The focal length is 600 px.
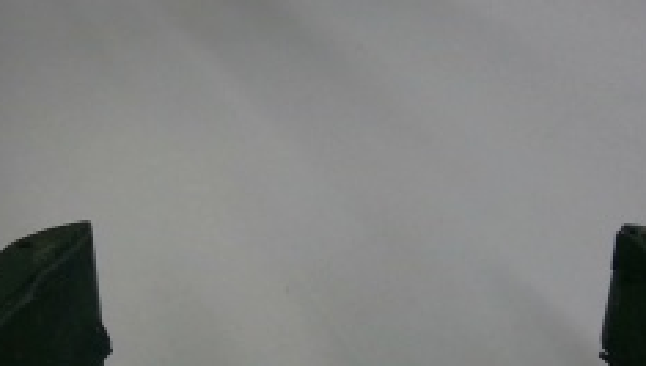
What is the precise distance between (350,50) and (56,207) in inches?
4.87

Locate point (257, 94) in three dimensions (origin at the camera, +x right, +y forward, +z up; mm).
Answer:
(-24, 217, 32)

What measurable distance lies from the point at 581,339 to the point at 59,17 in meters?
0.233

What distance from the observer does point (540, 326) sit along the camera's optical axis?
152 mm

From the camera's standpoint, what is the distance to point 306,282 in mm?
161

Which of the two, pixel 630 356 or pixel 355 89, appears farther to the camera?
pixel 355 89

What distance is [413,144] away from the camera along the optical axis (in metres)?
0.199

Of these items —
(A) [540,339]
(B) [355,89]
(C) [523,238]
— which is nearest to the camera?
(A) [540,339]

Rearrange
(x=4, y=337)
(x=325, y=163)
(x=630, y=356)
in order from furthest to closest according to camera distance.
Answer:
(x=325, y=163) > (x=630, y=356) > (x=4, y=337)

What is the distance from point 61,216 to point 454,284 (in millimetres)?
116

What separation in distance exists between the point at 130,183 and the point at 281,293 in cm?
6.4

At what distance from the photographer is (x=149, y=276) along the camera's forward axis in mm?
161

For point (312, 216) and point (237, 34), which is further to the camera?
point (237, 34)

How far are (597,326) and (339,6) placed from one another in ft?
0.547

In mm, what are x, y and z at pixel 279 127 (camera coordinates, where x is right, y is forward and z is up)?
(-15, 205, 18)

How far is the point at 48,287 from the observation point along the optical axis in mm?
76

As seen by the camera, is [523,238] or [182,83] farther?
[182,83]

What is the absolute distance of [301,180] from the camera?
187 millimetres

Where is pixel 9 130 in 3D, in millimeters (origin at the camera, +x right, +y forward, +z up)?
(-109, 203, 18)

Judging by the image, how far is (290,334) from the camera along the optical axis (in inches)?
5.90

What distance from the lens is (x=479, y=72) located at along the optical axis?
22.7 cm

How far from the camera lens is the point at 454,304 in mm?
157

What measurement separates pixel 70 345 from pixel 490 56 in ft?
0.645
